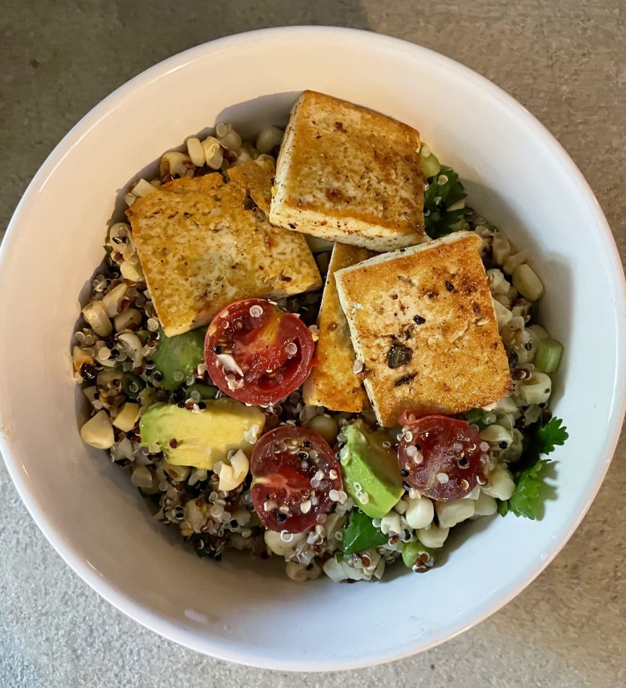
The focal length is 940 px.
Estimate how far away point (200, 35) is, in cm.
30.2
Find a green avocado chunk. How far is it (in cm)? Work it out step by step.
Position in the image: (201, 431)
Endpoints: (142, 435), (264, 424)
Span in the image = sqrt((264 - 142)^2 + (435 - 424)^2) = 122 px
True span: about 3.4 cm
Depth = focal length * true span / span in the image = 940 * 3.4 / 122 = 26.2 cm
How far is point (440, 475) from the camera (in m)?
0.26
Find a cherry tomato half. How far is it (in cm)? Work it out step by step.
Position in the image: (258, 351)
Endpoints: (207, 334), (310, 369)
Span in the image = sqrt((310 - 207)^2 + (369 - 334)^2) = 109 px
True span: about 3.0 cm
Depth = focal length * true span / span in the image = 940 * 3.0 / 109 = 25.9 cm
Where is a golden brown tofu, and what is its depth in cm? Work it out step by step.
Position in the image: (213, 251)
Endpoints: (133, 233), (319, 276)
Span in the image = sqrt((319 - 133)^2 + (276 - 233)^2) = 191 px
True span: about 5.3 cm
Depth = focal length * true span / span in the image = 940 * 5.3 / 191 = 26.1 cm
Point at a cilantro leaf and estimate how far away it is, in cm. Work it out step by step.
Position in the image: (533, 470)
Endpoints: (516, 515), (554, 418)
Span in the image = sqrt((554 - 516)^2 + (515 - 418)^2) = 104 px
True span: about 2.9 cm
Depth = focal length * true span / span in the image = 940 * 2.9 / 104 = 26.2 cm
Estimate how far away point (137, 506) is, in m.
0.27
